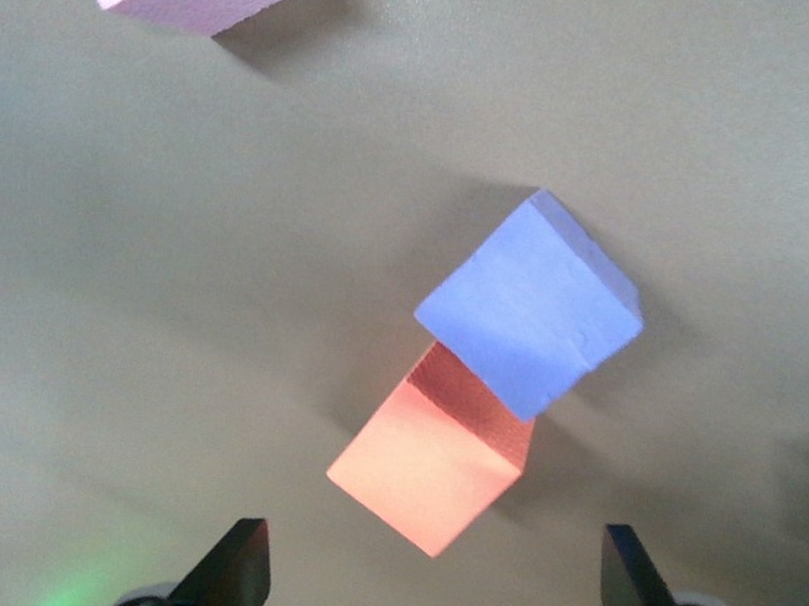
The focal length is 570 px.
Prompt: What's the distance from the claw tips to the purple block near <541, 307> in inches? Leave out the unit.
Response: 3.5

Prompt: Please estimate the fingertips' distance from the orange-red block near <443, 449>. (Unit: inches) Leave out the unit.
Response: 2.5

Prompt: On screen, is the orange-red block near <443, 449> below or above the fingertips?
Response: above

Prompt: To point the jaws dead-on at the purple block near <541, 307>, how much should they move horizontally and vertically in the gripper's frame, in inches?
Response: 1.4 right, 2.8 up

